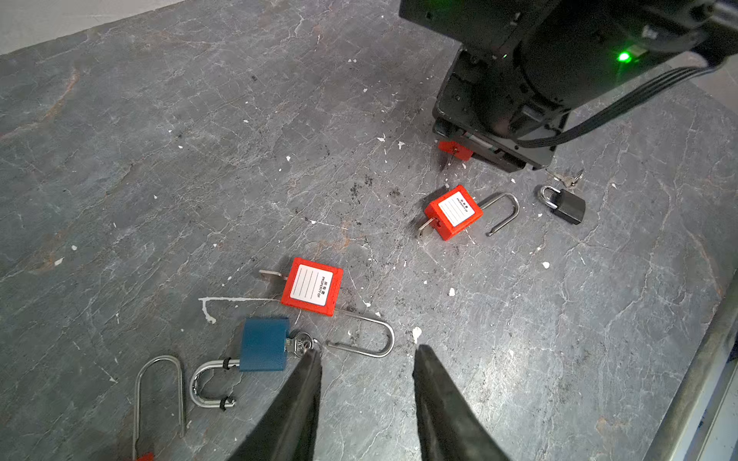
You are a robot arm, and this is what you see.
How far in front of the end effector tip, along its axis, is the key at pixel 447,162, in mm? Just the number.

245

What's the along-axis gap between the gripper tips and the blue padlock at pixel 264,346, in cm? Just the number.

8.1

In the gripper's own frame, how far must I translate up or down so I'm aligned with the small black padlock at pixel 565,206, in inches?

1.3 down

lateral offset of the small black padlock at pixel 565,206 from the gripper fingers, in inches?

9.0 to the right

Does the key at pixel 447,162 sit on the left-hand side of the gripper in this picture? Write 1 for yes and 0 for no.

0

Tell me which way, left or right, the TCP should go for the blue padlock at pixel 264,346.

left

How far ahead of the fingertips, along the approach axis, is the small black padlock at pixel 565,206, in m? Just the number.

0.205

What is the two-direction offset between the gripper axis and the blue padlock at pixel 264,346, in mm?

81 to the left and 90 down

